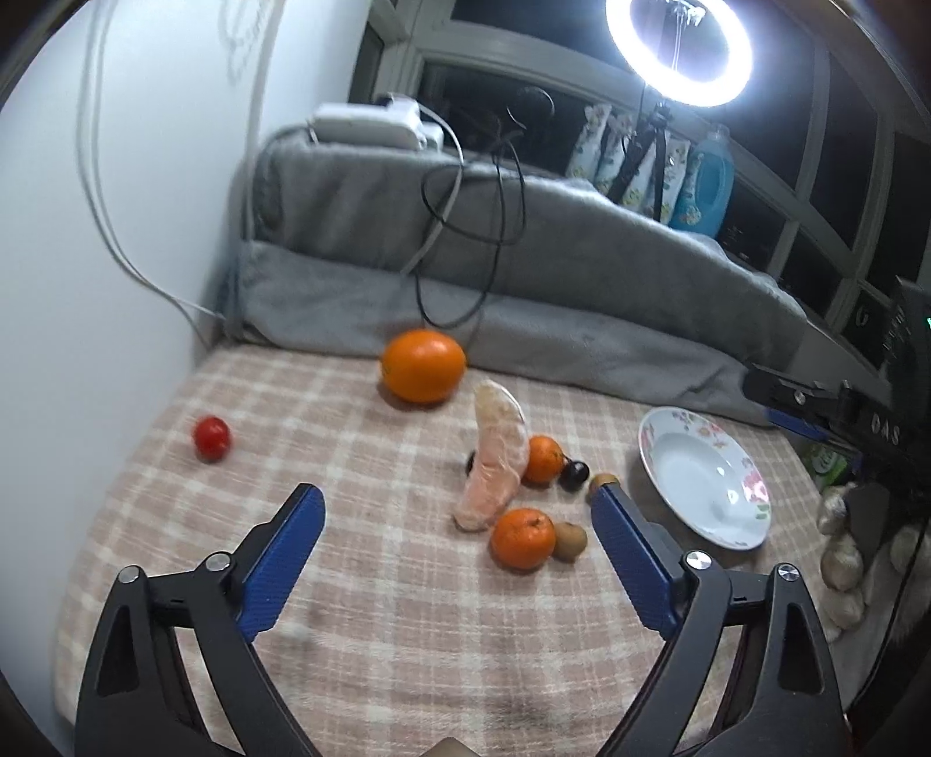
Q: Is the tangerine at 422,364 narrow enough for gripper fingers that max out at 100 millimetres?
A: Yes
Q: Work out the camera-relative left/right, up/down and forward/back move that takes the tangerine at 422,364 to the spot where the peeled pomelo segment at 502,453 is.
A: Right by 61 millimetres; down by 66 millimetres; back by 44 millimetres
